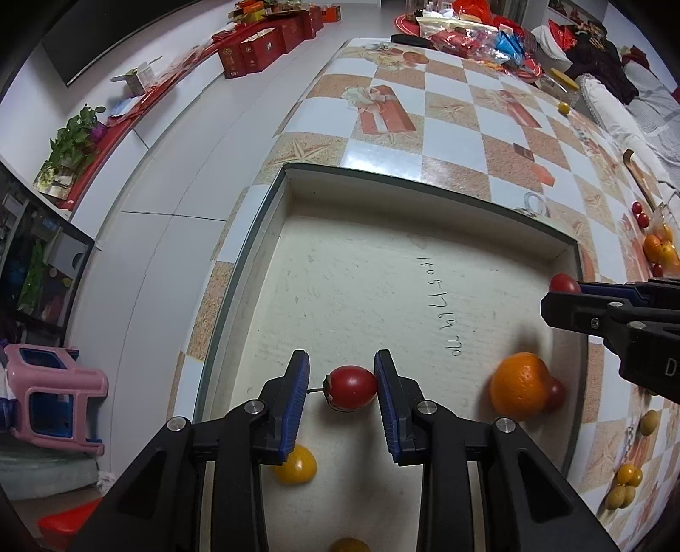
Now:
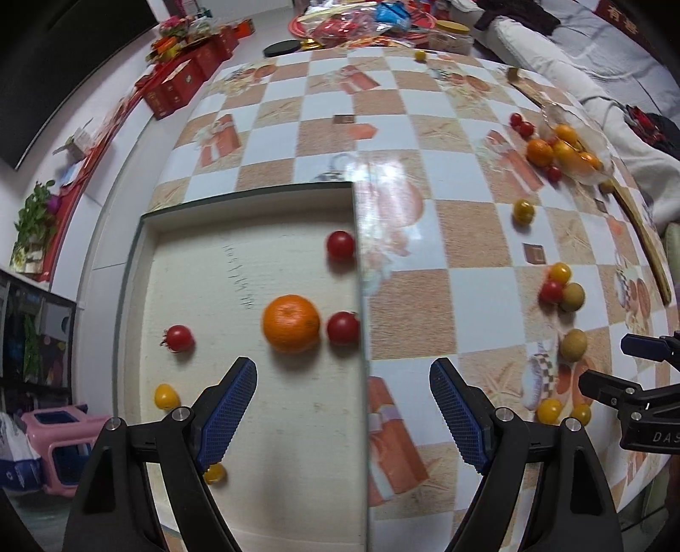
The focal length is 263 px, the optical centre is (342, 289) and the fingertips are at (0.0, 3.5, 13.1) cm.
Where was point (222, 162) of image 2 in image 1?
[393, 139]
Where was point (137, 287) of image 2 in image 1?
[256, 267]
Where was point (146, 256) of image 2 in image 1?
[275, 226]
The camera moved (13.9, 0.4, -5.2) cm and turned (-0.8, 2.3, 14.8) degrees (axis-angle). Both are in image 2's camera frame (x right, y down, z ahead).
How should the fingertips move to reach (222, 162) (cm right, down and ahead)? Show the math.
Same point in image 1: (393, 139)
Lens distortion: too large to triangulate
Depth by eye ~ 25.3 cm
Right of the camera ~ -13.8 cm
Down from the camera ~ -14.6 cm
From the fingertips = (right, down, depth) - fingertips = (-13.8, -14.6, 25.3) - (0.0, 3.5, 13.1) = (-13.8, -18.1, 12.2) cm
Would the fingertips close on that exact spot? no
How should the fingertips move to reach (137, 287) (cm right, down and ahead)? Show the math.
Same point in image 1: (256, 267)
Lens distortion: too large to triangulate
Depth by eye ~ 19.3 cm
Right of the camera ~ -19.5 cm
Down from the camera ~ -0.2 cm
From the fingertips = (right, down, depth) - fingertips = (-19.5, -0.2, 19.3) - (0.0, 3.5, 13.1) = (-19.5, -3.7, 6.2) cm
Would the fingertips close on that exact spot? no
